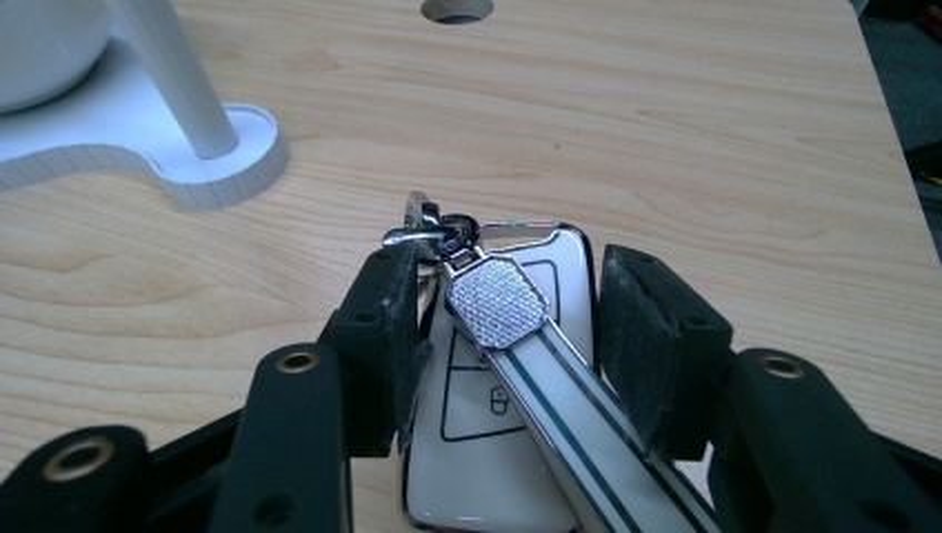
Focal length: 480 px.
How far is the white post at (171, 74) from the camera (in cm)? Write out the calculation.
True span ≈ 1.8 cm
Edges: (156, 84), (196, 59)
Span in pixels = √((196 - 156)² + (84 - 59)²) = 47 px
Distance = focal length × true span / span in pixels = 480 × 1.8 / 47 = 18.4 cm
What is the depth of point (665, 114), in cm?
25.1
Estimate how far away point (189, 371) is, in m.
0.169
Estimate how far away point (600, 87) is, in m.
0.266
